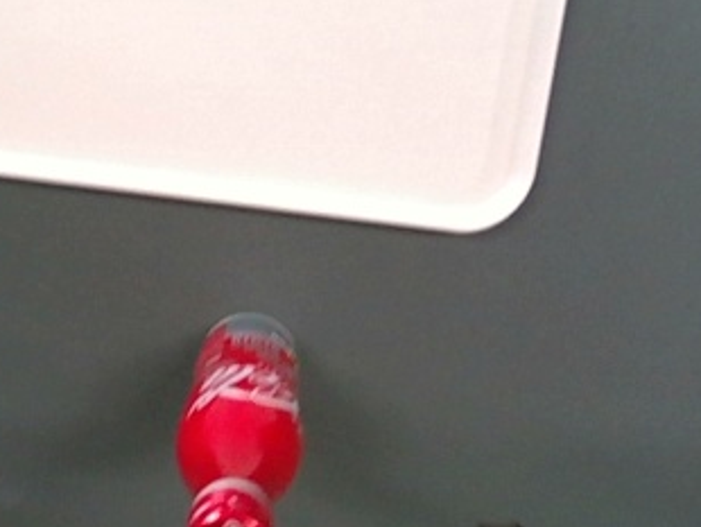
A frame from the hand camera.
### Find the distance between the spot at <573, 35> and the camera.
17.4 in

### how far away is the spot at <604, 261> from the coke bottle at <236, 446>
9.3 in

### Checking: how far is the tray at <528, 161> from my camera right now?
17.6 in

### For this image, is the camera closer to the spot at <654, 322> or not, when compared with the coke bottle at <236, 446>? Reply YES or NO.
NO

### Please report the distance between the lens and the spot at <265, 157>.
17.2 in

